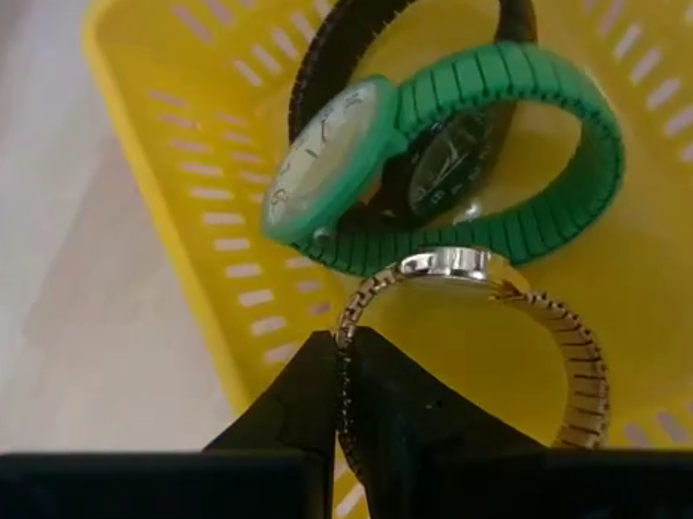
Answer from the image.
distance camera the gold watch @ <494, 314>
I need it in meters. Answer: 0.133 m
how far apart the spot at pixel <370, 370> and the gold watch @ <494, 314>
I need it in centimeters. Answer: 6.0 cm
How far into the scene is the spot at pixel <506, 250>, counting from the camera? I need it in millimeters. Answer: 122 mm
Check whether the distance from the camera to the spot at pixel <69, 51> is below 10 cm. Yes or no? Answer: no
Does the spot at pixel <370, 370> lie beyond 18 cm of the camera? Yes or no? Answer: no
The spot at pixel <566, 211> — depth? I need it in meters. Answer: 0.118 m
